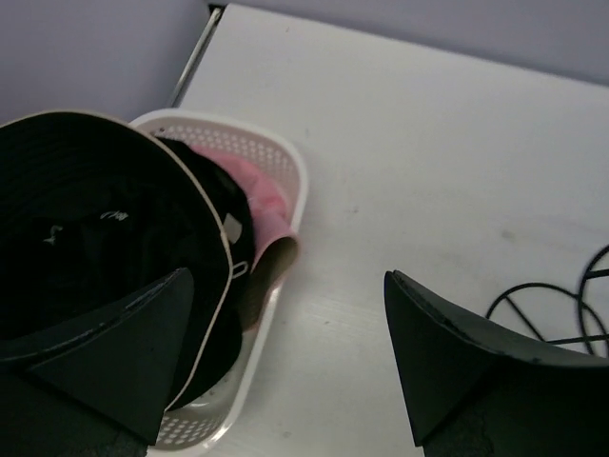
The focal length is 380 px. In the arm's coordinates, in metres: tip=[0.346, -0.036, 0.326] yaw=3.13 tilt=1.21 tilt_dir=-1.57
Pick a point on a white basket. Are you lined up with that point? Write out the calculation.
White basket: at (191, 428)
Spot straight below the gripper: (309, 331)
Gap right in the picture ≈ -0.119 m
Gap up in the picture ≈ -0.101 m
Picture right, in the arm's axes = (cos(yaw), sin(yaw)) = (cos(3.13), sin(3.13)) = (-1.000, 0.012)
Picture up, in the arm's axes = (-sin(yaw), cos(yaw)) = (-0.012, -1.000)
Move = gap right · picture right + gap up · picture up = -0.119 · (-1.000, 0.012) + (-0.101) · (-0.012, -1.000) = (0.120, 0.100) m
New position = tip + move = (0.346, -0.036) + (0.120, 0.100) = (0.466, 0.064) m
Distance to move = √(0.120² + 0.100²) = 0.156 m
Lined up (within 0.02 m)? 0.156 ≥ 0.02, so no
